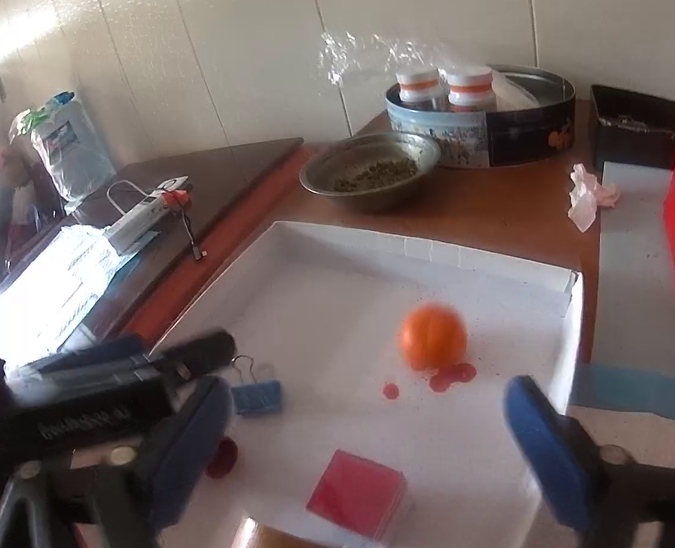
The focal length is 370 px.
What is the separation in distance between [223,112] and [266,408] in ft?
2.862

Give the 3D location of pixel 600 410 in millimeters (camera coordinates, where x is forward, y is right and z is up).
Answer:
(163, 149, -80)

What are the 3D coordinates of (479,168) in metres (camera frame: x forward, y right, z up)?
(0.380, 0.157, 0.118)

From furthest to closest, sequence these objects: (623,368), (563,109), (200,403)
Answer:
1. (563,109)
2. (623,368)
3. (200,403)

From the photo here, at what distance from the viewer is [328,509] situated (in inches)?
5.08

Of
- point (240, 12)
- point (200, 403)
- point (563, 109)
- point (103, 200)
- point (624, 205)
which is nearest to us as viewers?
point (200, 403)

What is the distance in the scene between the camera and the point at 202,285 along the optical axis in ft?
1.843

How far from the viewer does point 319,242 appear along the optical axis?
30.9 centimetres

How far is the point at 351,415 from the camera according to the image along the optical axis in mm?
212

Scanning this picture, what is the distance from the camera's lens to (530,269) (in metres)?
0.212

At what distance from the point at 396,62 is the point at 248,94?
0.444 meters

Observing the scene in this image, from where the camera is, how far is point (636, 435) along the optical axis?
14.2 cm

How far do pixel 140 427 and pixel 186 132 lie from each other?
1099mm

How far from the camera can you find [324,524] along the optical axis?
165 mm

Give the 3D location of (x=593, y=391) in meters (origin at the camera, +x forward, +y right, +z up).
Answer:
(0.173, 0.150, -0.071)

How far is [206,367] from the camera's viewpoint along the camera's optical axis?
5.61 inches

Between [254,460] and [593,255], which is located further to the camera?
[593,255]

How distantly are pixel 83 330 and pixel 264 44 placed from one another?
0.666m

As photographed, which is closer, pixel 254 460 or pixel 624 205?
pixel 254 460

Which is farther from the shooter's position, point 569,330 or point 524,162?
point 524,162

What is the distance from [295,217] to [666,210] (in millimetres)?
380

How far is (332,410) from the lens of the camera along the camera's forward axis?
21.9cm

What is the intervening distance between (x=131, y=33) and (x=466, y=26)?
0.948 m
